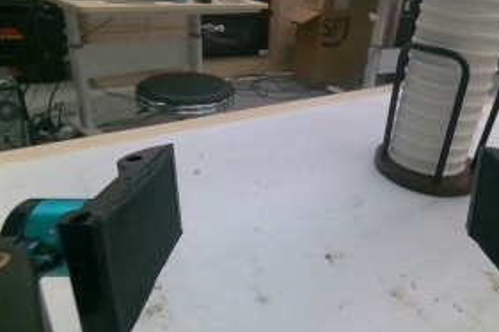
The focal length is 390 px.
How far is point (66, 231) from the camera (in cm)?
6.4
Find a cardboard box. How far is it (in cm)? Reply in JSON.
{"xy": [334, 29], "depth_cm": 258.0}
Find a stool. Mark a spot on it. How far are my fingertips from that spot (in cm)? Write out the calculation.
Where the fingertips would meet: at (322, 188), depth ≈ 11.4 cm
Stool: at (180, 94), depth ≈ 118.2 cm
Forward = object depth − fingertip depth = 118.2 − 11.4 = 106.8 cm
Right of the fingertips ≈ -34.5 cm
Down from the fingertips ≈ -21.6 cm
Total distance = √(forward² + right² + down²) = √(106.8² + (-34.5)² + (-21.6)²) = 114.3 cm
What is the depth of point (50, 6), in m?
2.18
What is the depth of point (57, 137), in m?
1.73
